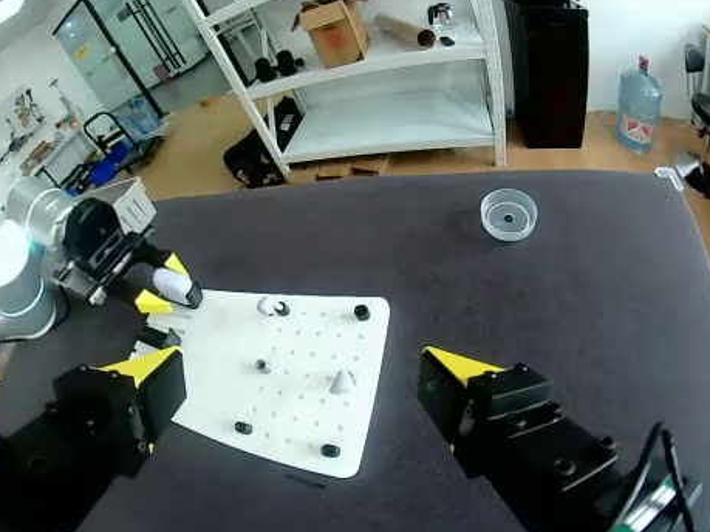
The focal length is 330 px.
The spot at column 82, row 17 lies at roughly 2.00m from the camera.
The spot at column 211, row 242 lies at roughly 0.42m from the camera.
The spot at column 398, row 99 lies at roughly 1.67m from the camera.
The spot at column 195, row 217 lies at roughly 0.48m from the camera.
